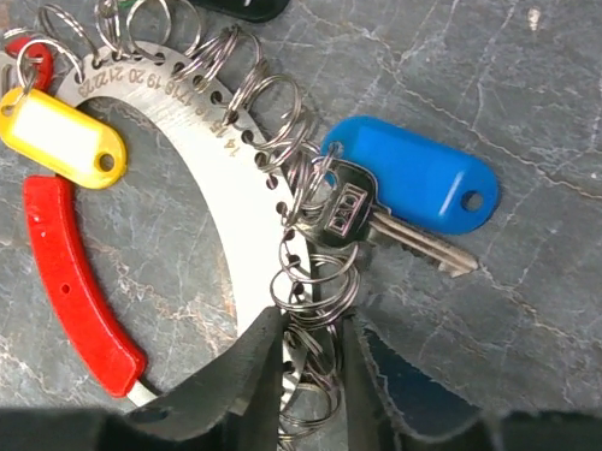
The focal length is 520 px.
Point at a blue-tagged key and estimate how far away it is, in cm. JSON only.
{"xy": [438, 193], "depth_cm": 13.4}
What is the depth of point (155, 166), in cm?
17.1
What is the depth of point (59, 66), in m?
0.181
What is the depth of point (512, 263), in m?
0.141
